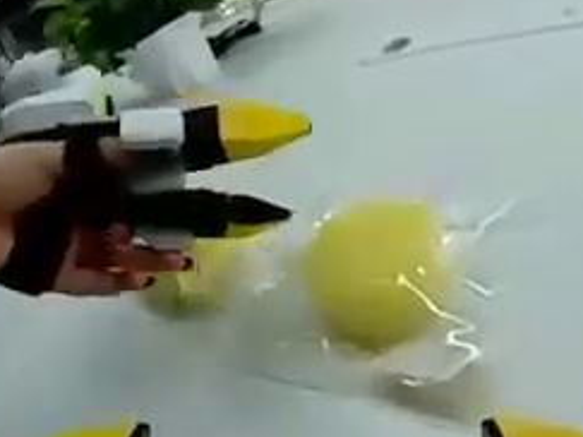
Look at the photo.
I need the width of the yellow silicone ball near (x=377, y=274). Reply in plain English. That'd be about 2.8 inches.
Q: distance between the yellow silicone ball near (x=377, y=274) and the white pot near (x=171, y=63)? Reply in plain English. Around 28.1 inches.
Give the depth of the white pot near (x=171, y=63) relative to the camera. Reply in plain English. Estimated at 33.0 inches.
